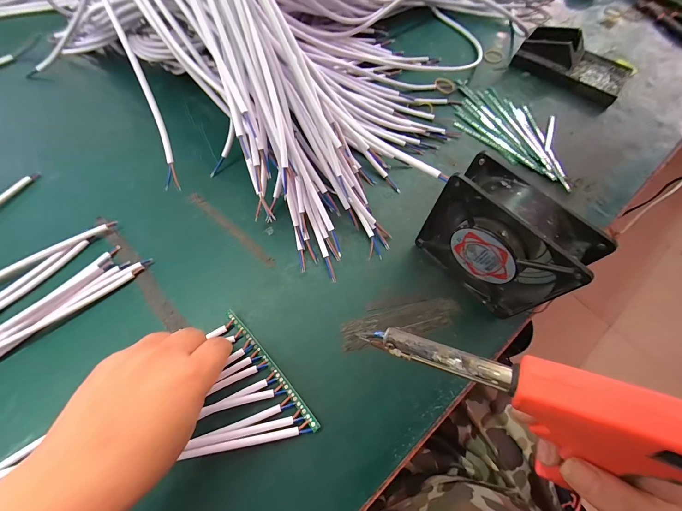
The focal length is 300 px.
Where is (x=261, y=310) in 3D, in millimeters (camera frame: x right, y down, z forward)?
(-79, 55, 298)

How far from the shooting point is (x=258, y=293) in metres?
0.305

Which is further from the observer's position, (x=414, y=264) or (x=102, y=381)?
(x=414, y=264)

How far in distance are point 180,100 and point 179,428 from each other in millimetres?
426

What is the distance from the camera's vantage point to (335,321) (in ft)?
0.973

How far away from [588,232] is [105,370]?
34.1 cm

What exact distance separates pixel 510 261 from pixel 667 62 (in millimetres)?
596

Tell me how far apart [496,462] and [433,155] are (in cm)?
39.0

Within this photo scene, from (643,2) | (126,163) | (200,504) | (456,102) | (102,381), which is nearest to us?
(102,381)

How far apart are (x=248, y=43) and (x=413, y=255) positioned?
10.28 inches

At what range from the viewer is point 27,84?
43.6 cm

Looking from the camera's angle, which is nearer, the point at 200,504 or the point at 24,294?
the point at 200,504

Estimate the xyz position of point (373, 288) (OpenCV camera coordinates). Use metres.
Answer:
(0.034, 0.035, 0.314)

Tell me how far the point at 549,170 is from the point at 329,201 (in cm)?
29.0

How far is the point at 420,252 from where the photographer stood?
1.089ft

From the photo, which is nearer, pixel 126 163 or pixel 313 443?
pixel 313 443

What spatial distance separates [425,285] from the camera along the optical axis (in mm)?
320

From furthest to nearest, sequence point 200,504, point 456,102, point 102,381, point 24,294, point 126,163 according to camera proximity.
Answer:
point 456,102 → point 126,163 → point 24,294 → point 200,504 → point 102,381

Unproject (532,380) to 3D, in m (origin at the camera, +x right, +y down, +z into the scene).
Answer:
(0.105, 0.069, 0.163)

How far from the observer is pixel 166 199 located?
13.70 inches

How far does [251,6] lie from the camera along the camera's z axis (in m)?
0.271

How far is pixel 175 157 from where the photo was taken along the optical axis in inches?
14.78

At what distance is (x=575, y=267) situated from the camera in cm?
20.0
